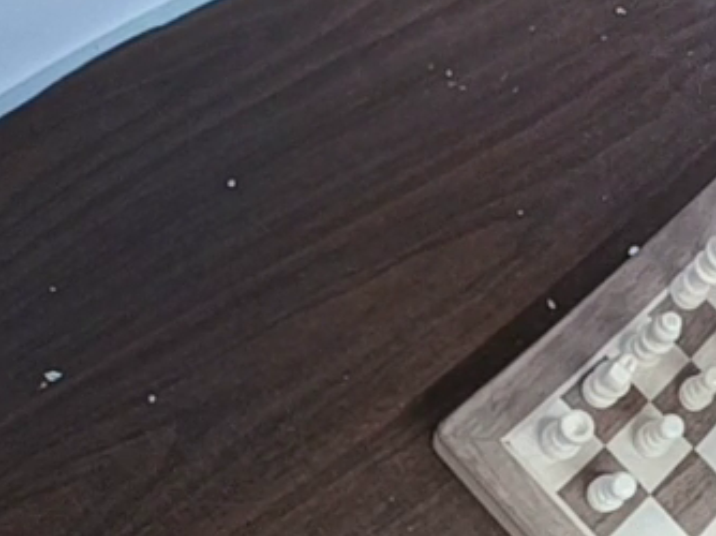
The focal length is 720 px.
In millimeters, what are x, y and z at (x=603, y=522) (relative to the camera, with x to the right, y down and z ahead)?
(103, 107, 280)

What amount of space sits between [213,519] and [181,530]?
16mm

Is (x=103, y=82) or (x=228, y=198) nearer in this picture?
(x=228, y=198)

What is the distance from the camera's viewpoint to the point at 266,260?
1.190 feet

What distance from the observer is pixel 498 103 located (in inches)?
15.98

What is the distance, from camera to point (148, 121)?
40.3 centimetres

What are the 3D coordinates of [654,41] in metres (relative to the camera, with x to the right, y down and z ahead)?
(0.193, -0.148, 0.430)

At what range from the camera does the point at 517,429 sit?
299mm

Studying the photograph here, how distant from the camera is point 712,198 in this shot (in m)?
0.350

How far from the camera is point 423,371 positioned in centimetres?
33.7

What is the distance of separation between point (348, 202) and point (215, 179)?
74 mm

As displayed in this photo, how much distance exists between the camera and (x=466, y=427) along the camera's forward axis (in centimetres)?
30.1

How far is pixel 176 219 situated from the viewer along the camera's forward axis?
0.374 m

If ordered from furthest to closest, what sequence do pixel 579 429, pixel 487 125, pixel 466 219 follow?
pixel 487 125 → pixel 466 219 → pixel 579 429

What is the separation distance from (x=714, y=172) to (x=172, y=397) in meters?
0.324

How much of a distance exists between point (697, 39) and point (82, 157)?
398 mm

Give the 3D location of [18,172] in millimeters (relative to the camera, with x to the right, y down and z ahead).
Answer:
(-199, -56, 389)

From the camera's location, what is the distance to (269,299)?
0.354 m

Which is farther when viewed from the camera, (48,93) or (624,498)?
(48,93)

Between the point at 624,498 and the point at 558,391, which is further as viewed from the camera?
the point at 558,391

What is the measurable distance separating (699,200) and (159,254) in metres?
0.283

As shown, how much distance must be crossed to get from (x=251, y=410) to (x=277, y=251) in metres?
0.083

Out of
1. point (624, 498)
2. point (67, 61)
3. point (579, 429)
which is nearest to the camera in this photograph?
point (624, 498)
